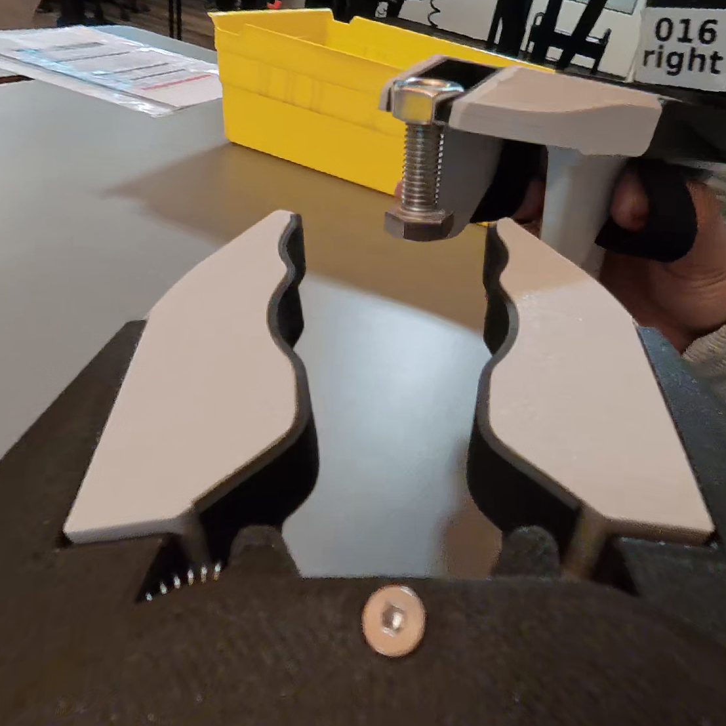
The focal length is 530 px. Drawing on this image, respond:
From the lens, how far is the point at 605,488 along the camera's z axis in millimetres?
67

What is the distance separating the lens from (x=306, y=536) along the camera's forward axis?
0.654ft

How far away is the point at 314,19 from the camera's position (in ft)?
1.635

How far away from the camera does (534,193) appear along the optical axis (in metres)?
0.188

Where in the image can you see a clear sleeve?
(81, 67)

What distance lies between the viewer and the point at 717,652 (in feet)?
0.169

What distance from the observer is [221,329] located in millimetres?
94

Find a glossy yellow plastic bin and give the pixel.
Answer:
(298, 103)

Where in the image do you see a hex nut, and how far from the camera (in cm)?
(419, 223), 12.4 cm

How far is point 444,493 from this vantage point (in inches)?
8.64

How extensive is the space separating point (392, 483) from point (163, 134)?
38.4 centimetres

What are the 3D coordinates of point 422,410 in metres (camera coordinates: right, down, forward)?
(0.030, 0.019, 0.250)

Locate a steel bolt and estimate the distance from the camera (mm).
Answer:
[422, 159], 118 mm

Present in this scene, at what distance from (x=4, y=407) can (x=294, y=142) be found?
29.6 cm

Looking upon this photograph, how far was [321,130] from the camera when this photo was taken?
15.87 inches

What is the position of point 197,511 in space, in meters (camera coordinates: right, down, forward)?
(-0.019, 0.016, 0.070)
